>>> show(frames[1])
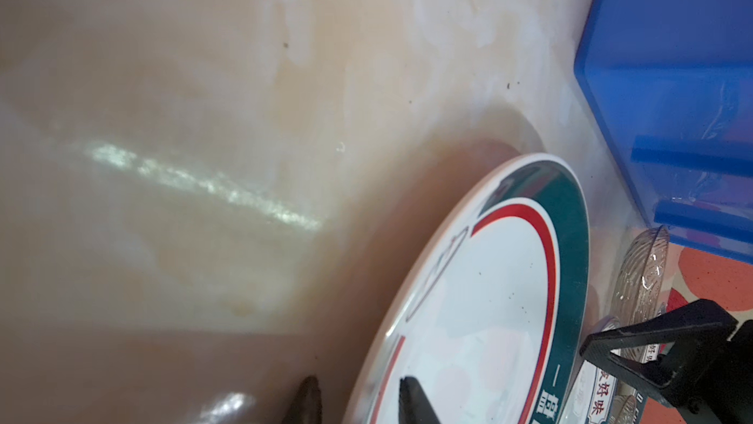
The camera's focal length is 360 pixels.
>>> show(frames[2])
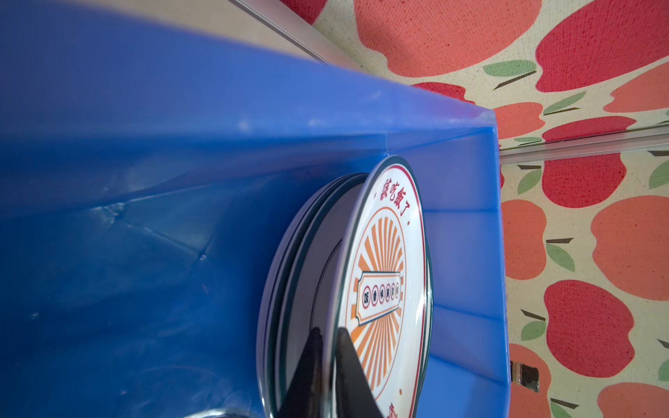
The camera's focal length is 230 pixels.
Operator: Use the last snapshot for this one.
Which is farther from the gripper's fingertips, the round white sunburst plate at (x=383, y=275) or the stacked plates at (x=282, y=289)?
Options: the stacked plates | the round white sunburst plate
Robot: the round white sunburst plate
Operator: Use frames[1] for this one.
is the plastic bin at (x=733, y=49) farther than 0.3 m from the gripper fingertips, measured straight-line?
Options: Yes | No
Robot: No
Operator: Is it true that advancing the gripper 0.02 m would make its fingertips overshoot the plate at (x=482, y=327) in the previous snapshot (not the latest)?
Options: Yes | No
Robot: No
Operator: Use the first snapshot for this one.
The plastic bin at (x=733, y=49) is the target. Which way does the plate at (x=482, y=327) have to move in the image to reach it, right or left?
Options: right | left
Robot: right
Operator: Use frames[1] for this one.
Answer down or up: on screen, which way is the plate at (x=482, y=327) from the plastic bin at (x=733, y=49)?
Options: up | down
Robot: down
